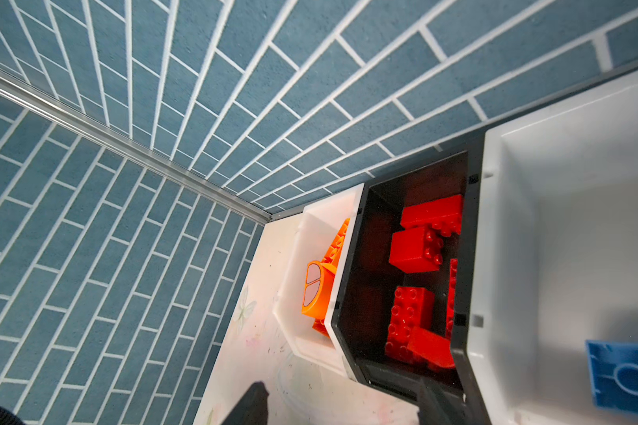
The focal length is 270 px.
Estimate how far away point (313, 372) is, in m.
0.354
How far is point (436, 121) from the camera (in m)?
0.298
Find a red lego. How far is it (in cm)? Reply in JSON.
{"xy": [416, 244], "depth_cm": 25.5}
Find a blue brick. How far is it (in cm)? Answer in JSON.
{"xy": [574, 65], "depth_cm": 21.2}
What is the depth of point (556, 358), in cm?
17.2
